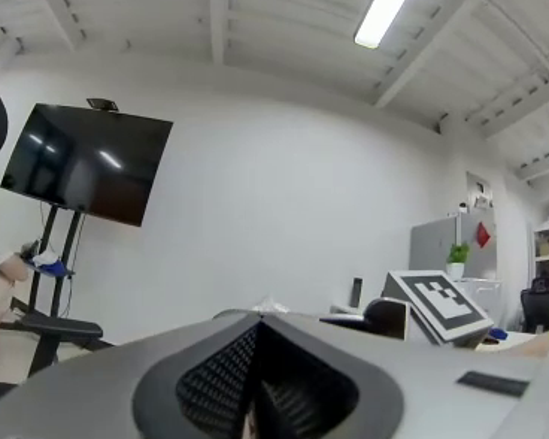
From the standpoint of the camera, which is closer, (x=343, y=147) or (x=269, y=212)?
(x=269, y=212)

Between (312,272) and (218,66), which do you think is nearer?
(312,272)

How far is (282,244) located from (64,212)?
1.686 meters

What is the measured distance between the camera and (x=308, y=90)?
1.924m

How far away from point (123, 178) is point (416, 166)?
2462 millimetres

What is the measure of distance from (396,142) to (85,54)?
3362 millimetres

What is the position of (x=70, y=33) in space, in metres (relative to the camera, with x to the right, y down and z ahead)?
(-2.057, -1.903, 1.320)

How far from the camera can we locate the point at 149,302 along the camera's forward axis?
4.434 feet

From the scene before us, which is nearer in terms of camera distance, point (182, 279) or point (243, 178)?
point (182, 279)

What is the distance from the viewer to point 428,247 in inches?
63.64

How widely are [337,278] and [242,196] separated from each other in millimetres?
930

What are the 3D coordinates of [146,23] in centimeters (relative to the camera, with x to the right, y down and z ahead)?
(-116.7, -184.9, 147.1)

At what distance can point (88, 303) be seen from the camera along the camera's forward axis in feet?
4.086

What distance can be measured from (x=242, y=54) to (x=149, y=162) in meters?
1.505

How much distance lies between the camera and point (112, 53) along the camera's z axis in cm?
161.0

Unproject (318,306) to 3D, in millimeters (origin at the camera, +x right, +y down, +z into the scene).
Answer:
(321, 629, 1578)

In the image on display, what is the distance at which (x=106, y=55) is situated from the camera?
62.64 inches

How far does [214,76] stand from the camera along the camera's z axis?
1.760m

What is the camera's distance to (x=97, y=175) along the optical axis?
1071mm

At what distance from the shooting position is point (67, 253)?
1078mm

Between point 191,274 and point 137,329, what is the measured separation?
1.796 ft
